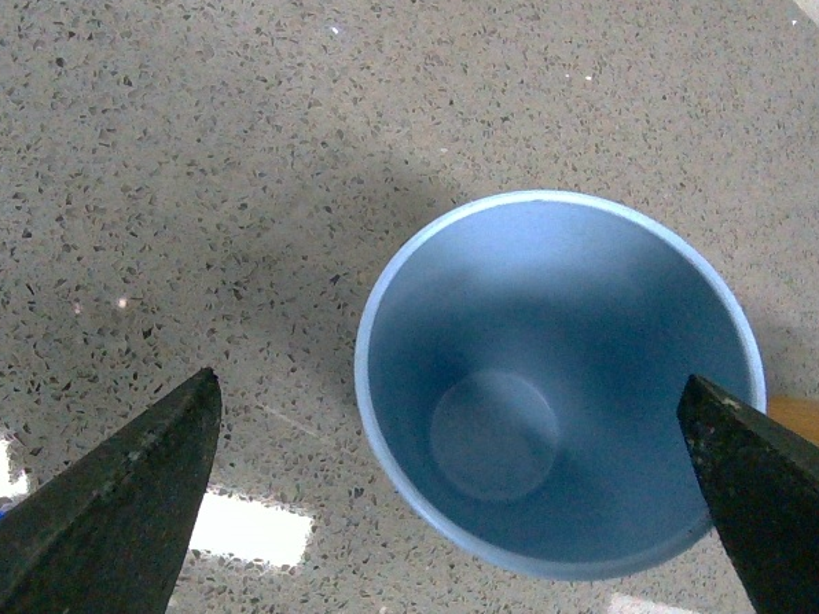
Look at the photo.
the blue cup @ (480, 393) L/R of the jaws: right
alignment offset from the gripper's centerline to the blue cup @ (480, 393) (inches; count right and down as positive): 0.8, 2.0
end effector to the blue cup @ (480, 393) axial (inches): 2.5
